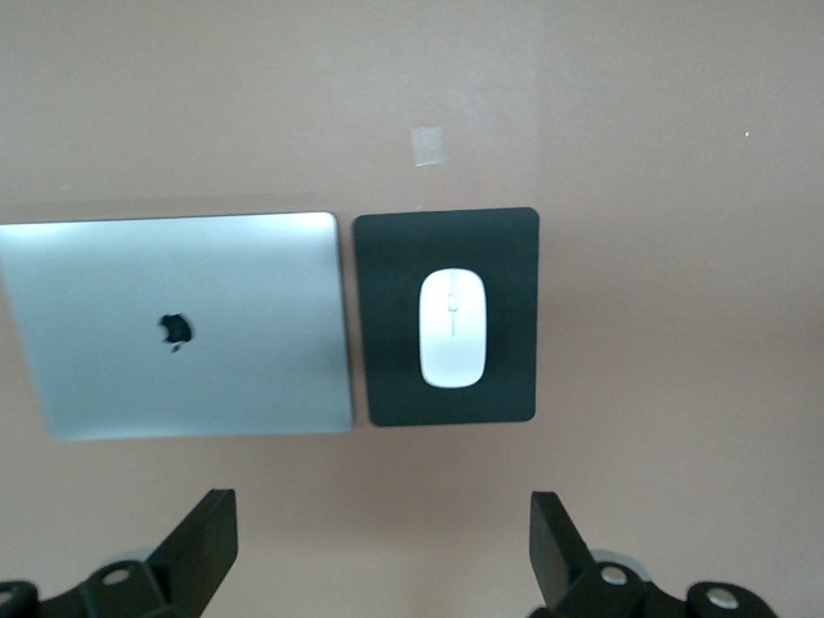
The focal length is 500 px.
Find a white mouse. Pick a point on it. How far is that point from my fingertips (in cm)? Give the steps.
Where the fingertips would meet: at (384, 503), depth ~ 16.4 cm
White mouse: at (453, 295), depth ~ 44.6 cm
Ahead = object depth - fingertip depth = 44.6 - 16.4 = 28.2 cm
Right of the fingertips ~ 4.4 cm
Down from the fingertips ~ -7.9 cm
Straight-line distance = sqrt(ahead**2 + right**2 + down**2) = sqrt(28.2**2 + 4.4**2 + (-7.9)**2) = 29.6 cm
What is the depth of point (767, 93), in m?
0.401
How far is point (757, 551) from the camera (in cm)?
53.4
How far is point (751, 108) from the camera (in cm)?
40.4
